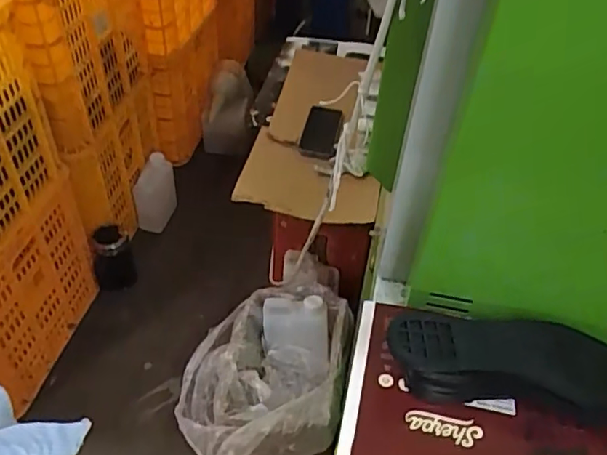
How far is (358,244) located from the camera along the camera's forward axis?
4.445 ft

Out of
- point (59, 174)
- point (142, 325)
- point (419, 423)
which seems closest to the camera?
point (419, 423)

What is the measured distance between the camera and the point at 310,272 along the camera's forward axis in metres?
1.368

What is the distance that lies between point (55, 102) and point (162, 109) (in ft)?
2.236

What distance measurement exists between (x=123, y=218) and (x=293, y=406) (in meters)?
0.908

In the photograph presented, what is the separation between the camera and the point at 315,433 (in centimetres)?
101.7

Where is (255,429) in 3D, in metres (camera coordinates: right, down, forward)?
(-0.085, 0.359, 1.012)

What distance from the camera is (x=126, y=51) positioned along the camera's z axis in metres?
1.477

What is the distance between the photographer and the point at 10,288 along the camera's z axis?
1151mm

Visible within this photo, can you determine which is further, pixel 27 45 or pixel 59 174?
pixel 59 174

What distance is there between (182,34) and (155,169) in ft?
1.690

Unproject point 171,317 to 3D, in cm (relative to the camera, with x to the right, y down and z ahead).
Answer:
(-36.9, 25.3, 161.3)

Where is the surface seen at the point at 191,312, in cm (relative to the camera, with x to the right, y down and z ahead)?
(-31.4, 23.9, 161.3)

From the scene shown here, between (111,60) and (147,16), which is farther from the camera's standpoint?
(147,16)

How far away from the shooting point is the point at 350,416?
1.494 feet

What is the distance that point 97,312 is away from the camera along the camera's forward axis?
159.8 centimetres

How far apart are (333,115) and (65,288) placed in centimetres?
81.6

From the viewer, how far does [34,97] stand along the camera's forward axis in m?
1.132

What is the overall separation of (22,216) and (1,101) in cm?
23.2

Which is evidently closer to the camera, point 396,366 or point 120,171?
point 396,366

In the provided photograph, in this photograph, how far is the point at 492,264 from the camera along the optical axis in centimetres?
48.3

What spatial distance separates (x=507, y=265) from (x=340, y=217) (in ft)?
2.641

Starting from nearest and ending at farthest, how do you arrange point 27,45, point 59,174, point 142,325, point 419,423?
point 419,423 → point 27,45 → point 59,174 → point 142,325
